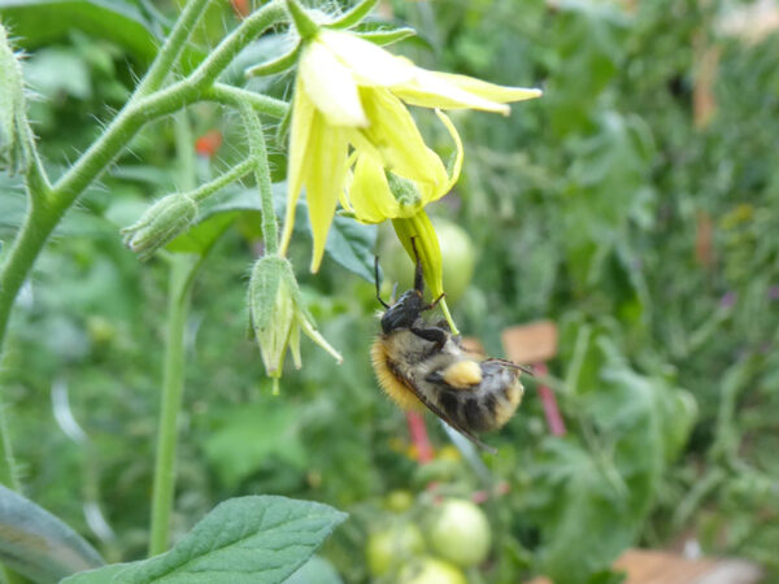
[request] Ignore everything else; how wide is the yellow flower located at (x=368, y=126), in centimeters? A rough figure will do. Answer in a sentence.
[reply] Edge to edge, the yellow flower located at (x=368, y=126) spans 2 centimetres.
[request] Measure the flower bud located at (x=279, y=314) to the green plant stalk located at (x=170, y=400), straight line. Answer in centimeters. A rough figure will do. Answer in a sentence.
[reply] In the real scene, the flower bud located at (x=279, y=314) and the green plant stalk located at (x=170, y=400) are separated by 6 centimetres, point to point.
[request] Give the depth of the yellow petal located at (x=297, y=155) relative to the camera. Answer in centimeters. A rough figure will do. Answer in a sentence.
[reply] The yellow petal located at (x=297, y=155) appears at a camera distance of 12 centimetres.
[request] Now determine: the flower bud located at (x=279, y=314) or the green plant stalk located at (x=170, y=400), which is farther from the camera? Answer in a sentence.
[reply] Comparing the green plant stalk located at (x=170, y=400) and the flower bud located at (x=279, y=314), the more distant object is the green plant stalk.
